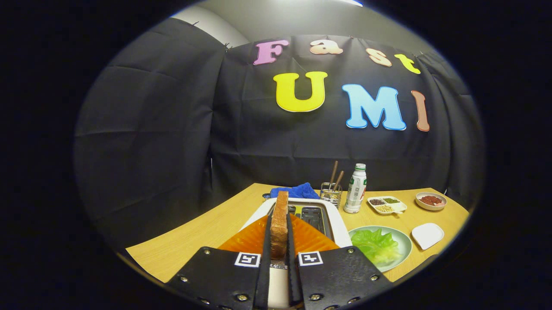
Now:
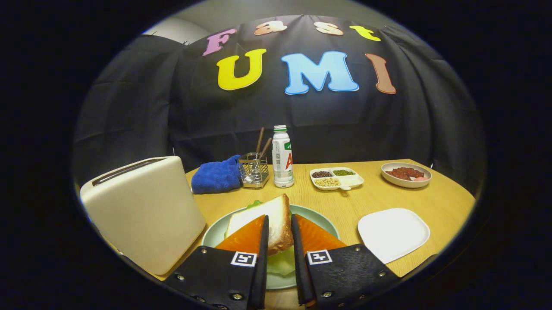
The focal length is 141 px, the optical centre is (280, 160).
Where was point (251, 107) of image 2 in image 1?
[314, 134]
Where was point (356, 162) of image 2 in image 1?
[393, 190]
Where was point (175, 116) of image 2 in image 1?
[221, 127]
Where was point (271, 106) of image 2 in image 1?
[334, 136]
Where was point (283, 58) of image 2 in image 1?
[343, 87]
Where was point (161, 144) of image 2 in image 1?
[202, 154]
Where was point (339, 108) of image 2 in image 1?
[388, 143]
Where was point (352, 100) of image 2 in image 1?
[399, 137]
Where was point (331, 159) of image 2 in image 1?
[374, 188]
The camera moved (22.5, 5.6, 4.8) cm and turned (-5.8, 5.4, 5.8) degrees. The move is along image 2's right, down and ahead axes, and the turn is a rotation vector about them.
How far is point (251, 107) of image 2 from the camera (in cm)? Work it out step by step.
Match in image 1: (314, 134)
Lens distortion: too large to triangulate
Depth ≈ 62.5 cm
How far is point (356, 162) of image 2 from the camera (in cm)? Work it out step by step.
Match in image 1: (393, 190)
Lens distortion: too large to triangulate
Depth ≈ 59.9 cm
